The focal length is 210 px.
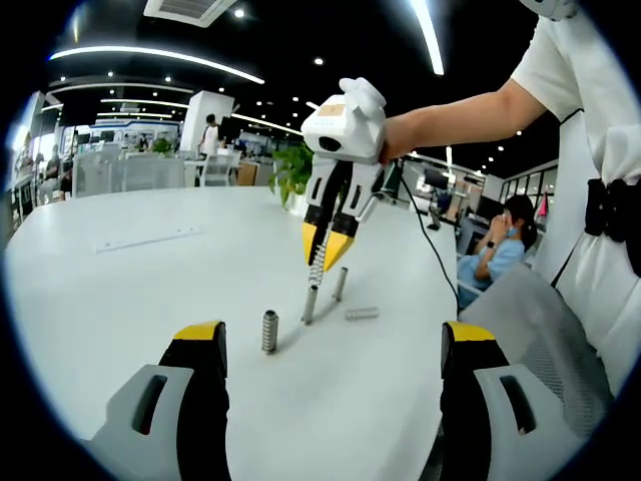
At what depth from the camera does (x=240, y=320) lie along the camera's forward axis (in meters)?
0.239

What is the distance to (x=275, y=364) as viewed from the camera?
0.190 meters

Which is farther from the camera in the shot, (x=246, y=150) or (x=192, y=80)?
(x=246, y=150)

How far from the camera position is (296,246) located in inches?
20.39

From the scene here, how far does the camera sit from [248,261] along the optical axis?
392mm

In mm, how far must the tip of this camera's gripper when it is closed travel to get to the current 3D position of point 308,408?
111

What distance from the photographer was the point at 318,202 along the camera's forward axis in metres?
0.238

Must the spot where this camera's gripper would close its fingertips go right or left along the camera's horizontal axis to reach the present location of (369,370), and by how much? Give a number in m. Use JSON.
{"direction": "right", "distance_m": 0.042}

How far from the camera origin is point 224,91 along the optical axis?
4279 mm

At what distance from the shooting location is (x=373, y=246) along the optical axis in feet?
2.121

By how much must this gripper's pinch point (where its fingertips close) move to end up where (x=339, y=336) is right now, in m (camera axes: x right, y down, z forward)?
(0.009, 0.076, 0.140)

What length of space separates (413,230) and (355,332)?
0.843m

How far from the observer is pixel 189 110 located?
3858 mm

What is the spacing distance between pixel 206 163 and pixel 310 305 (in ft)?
10.152

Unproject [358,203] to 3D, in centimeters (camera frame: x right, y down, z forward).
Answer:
(3.0, -3.1, 21.8)

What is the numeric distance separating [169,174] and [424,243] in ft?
4.189

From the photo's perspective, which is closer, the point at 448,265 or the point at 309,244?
the point at 309,244

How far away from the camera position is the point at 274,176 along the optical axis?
829mm

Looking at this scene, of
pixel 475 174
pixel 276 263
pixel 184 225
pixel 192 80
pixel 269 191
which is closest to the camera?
pixel 276 263

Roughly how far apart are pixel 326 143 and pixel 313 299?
180mm

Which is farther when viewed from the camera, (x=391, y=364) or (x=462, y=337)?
(x=391, y=364)

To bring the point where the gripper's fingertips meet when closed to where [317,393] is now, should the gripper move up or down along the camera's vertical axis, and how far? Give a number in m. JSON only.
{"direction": "down", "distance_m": 0.099}

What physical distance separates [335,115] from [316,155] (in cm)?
7.8

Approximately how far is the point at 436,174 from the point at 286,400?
4.430 meters

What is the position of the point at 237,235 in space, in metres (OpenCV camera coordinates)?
(-0.227, 0.005, 0.492)

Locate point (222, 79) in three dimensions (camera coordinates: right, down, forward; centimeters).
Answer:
(-259.7, -375.1, 364.5)

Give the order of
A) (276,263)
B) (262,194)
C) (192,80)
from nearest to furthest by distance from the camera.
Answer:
(276,263) → (262,194) → (192,80)
